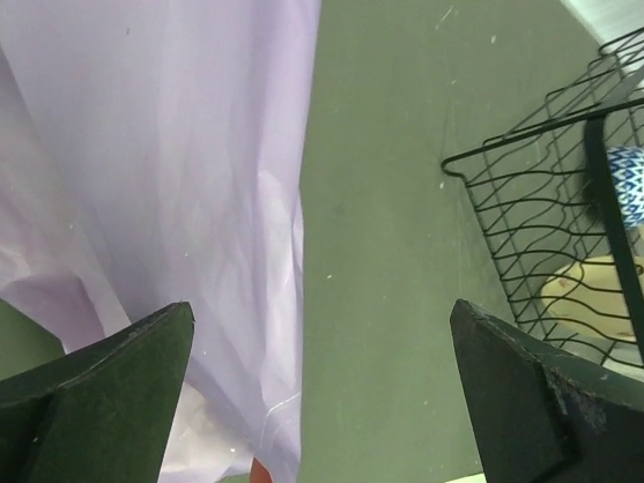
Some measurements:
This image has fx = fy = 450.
**Pixel (389, 135) is less than 20 cm from camera, true? Reply YES or NO.**
NO.

**Check whether the distance from the camera to pixel (323, 164) exceeds 15 cm. Reply YES or NO.**
YES.

**How far into the scene is pixel (467, 60), counting from the camera (cm)? Answer in a sentence.**
The depth is 47.1 cm.

**What's the z-distance of pixel (518, 213) from the camera (cm)? Tell me briefly.**
Estimated at 50.8 cm.

